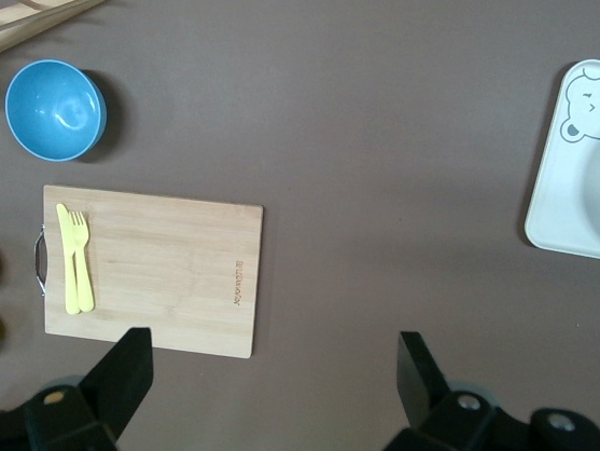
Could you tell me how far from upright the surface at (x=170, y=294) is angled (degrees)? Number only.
89

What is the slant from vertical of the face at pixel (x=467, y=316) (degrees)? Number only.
90

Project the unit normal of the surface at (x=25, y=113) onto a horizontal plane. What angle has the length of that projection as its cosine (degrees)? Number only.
41

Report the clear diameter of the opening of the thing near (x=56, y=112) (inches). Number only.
4.8

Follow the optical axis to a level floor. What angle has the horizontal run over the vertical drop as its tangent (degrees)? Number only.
13

